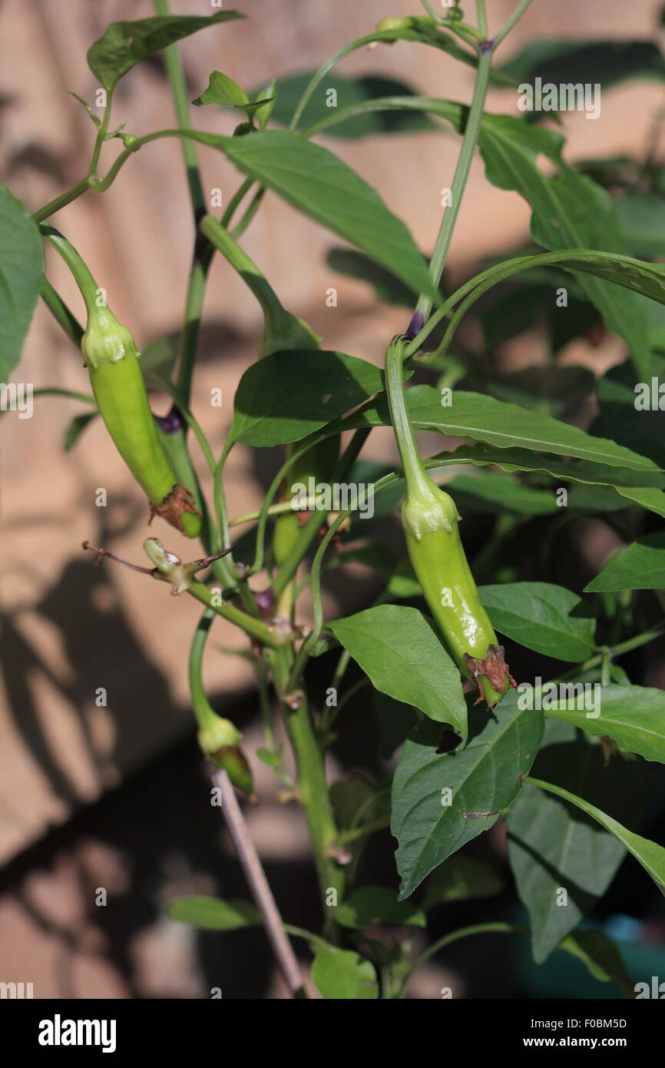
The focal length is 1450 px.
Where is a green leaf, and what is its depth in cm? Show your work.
Position in the image: (564, 213)
Endpoints: (497, 115), (647, 367)
Apparent size = √((647 − 497)² + (367 − 115)²) = 293 px
Real size ≈ 7.6 cm
Distance = focal length × real size ÷ apparent size = 1450 × 7.6 ÷ 293 = 37.6 cm
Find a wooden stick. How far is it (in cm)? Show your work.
Position in the image: (259, 886)
Endpoints: (219, 770), (300, 996)
Apparent size = √((300 − 219)² + (996 − 770)²) = 240 px
Real size ≈ 6.2 cm
Distance = focal length × real size ÷ apparent size = 1450 × 6.2 ÷ 240 = 37.5 cm
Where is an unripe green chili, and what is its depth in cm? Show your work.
Position in the image: (443, 552)
Endpoints: (392, 341), (491, 706)
Apparent size = √((491 − 392)² + (706 − 341)²) = 378 px
Real size ≈ 8.1 cm
Distance = focal length × real size ÷ apparent size = 1450 × 8.1 ÷ 378 = 31.1 cm
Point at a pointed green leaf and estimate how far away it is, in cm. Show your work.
Position in the image: (569, 835)
Endpoints: (539, 961), (588, 741)
Apparent size = √((588 − 539)² + (961 − 741)²) = 225 px
Real size ≈ 6.0 cm
Distance = focal length × real size ÷ apparent size = 1450 × 6.0 ÷ 225 = 38.7 cm
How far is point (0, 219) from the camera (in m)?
0.285
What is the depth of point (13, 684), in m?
0.473
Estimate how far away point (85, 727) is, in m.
0.488
